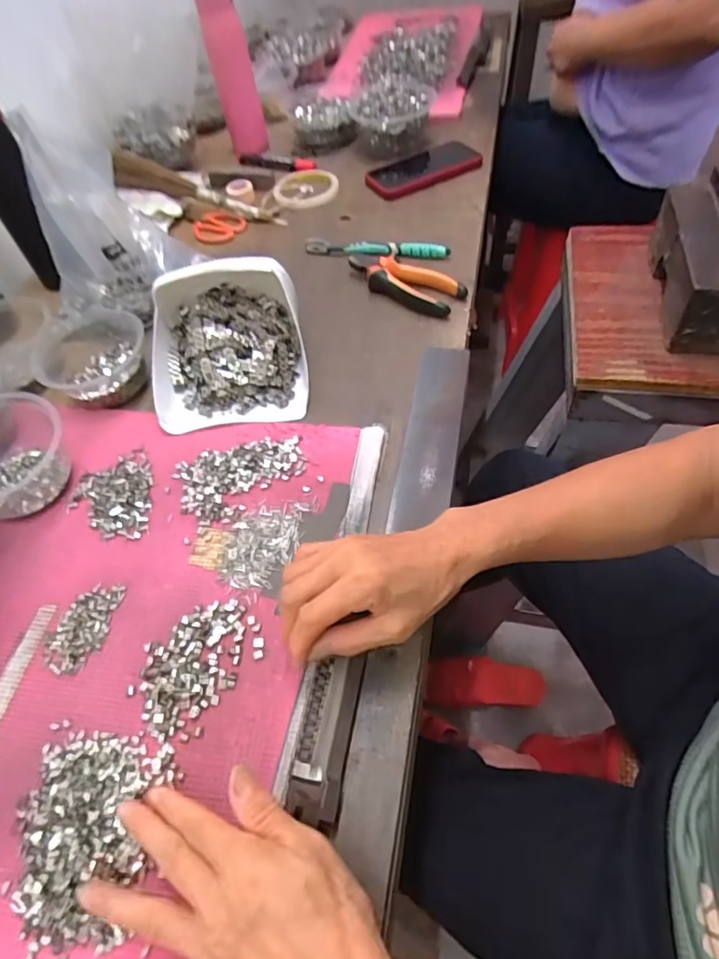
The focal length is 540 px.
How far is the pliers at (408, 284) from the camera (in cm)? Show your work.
Edge pixels: (348, 258), (463, 300)
Physical size parallel to the image plane ≈ 14.6 cm
Size in the image = √((463 - 348)² + (300 - 258)²) = 122 px
Depth = focal length · physical size / size in the image = 540 · 14.6 / 122 = 64.6 cm
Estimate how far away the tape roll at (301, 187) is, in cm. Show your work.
Edge pixels: (272, 196), (339, 184)
Physical size parallel to the image plane ≈ 10.2 cm
Size in the image = √((339 - 272)² + (196 - 184)²) = 68 px
Depth = focal length · physical size / size in the image = 540 · 10.2 / 68 = 81.0 cm
